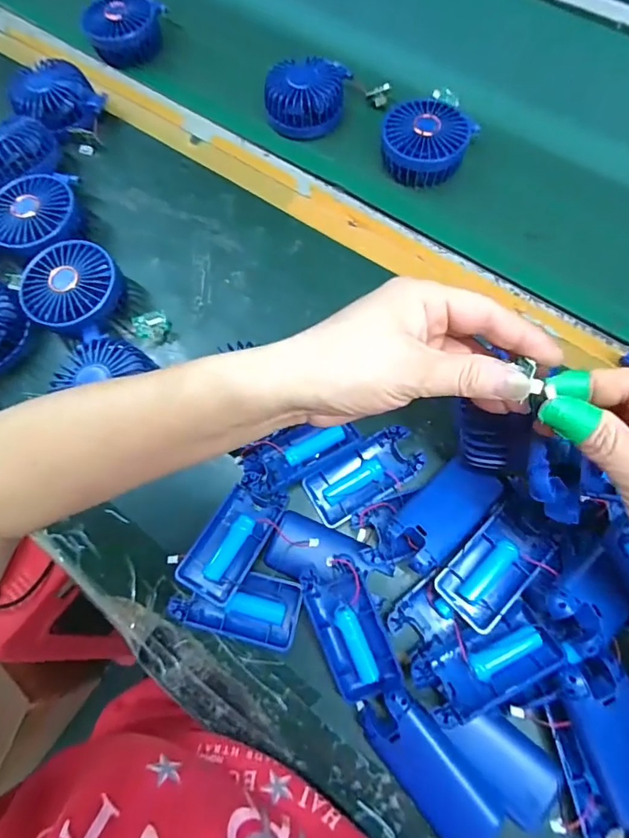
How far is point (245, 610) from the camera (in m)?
0.332
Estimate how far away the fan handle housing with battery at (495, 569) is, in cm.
33.1
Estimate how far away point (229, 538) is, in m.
0.337
